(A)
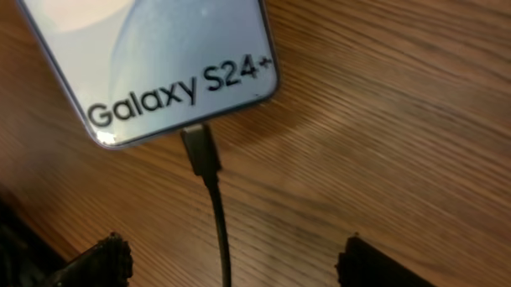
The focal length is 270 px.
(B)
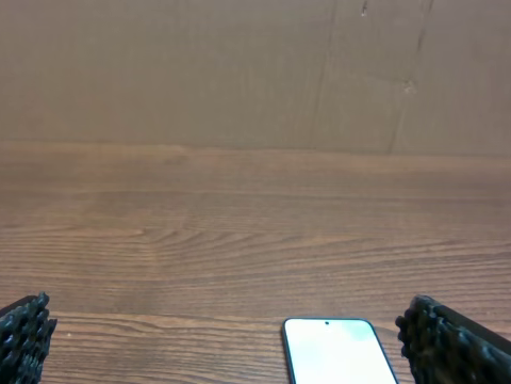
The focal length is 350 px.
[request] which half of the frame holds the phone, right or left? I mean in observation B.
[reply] Right.
